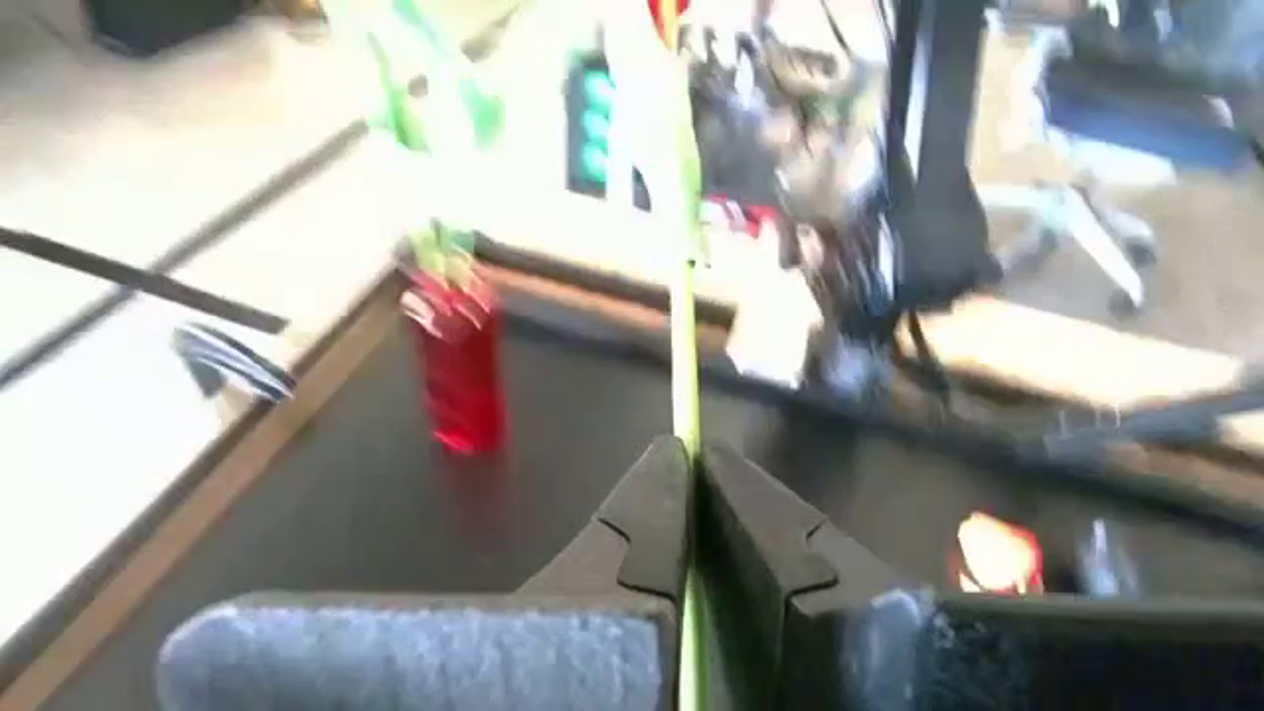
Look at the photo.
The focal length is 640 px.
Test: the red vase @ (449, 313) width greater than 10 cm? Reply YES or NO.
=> NO
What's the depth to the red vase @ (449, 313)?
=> ~35.2 cm
